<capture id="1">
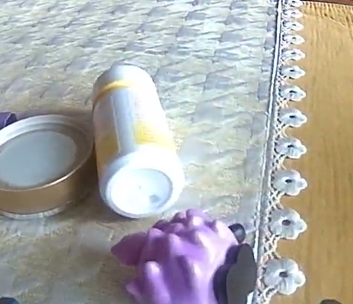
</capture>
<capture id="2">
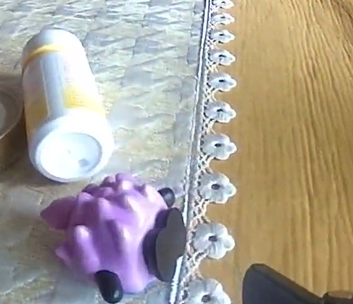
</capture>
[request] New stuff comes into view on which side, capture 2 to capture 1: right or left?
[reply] left
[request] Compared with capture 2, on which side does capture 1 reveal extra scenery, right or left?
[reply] left
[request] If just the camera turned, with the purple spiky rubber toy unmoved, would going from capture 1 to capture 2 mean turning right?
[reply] yes
